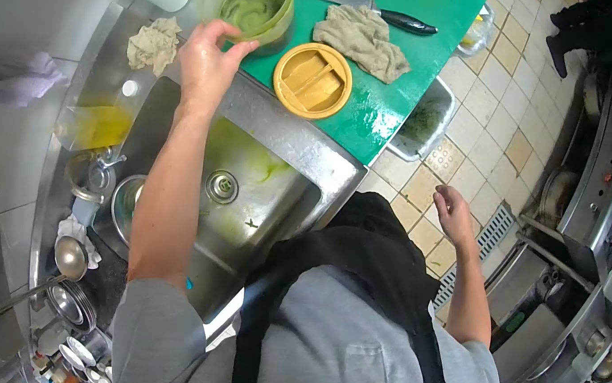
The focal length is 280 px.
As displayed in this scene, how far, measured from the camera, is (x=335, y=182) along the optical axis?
1.829 feet

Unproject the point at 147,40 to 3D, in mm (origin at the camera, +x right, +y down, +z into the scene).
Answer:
(-336, -334, 460)

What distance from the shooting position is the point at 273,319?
271 millimetres

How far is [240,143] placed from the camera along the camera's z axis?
919 mm

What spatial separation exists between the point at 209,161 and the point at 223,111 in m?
0.436

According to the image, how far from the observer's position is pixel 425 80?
471mm

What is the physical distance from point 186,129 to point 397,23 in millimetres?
426

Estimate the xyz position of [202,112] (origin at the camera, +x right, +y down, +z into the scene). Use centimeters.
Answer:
(-12.5, -9.8, 31.1)

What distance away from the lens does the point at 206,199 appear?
949 mm

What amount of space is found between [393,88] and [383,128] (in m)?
0.080

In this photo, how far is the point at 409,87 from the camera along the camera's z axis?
0.475 meters

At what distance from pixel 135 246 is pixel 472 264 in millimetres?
557

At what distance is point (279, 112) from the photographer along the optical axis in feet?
1.755

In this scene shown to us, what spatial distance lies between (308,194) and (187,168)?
0.607 m

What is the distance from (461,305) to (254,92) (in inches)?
22.92

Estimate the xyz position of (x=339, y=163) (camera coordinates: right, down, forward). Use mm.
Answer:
(68, -55, 551)

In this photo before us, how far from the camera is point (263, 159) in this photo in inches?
35.70

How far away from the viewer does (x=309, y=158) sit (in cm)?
55.4

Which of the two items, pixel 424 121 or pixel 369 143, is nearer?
pixel 369 143
